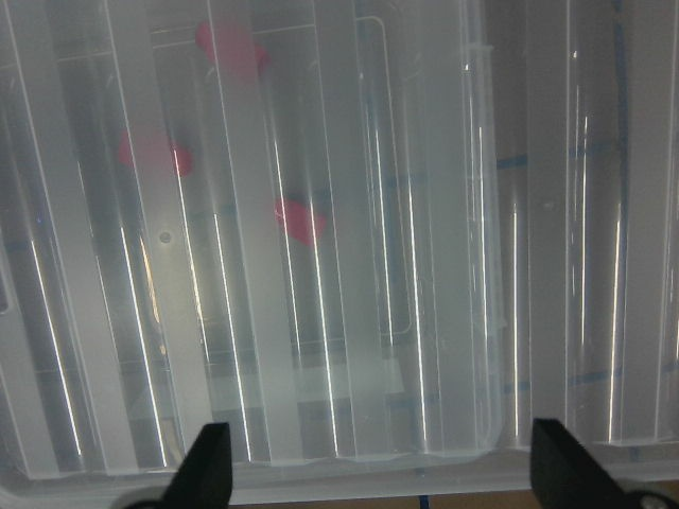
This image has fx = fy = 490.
Operator: Does the spot at pixel (604, 35) or the spot at pixel (542, 456) sit farther from the camera? Use a full sentence.
Robot: Measured from the camera, the farther of the spot at pixel (604, 35) and the spot at pixel (542, 456) is the spot at pixel (604, 35).
Operator: For this image, is the camera closer to the spot at pixel (642, 88) or not, when compared with the spot at pixel (592, 491)? (Y/N)
Robot: N
Operator: Ranking the spot at pixel (604, 460) and the spot at pixel (176, 493) by distance from the camera, which comes out farther? Use a full sentence.
Robot: Of the spot at pixel (604, 460) and the spot at pixel (176, 493), the more distant from the viewpoint is the spot at pixel (604, 460).
Operator: From this vantage point, how far off is the spot at pixel (192, 481)? Answer in inches. Use a full sentence.
Robot: The camera sees the spot at pixel (192, 481) at a depth of 4 in.
Operator: Please compute the straight-line distance between the spot at pixel (592, 491) and the spot at pixel (542, 456). Answer in inches. Use a full sentence.
Robot: The real-world distance between the spot at pixel (592, 491) and the spot at pixel (542, 456) is approximately 1 in.
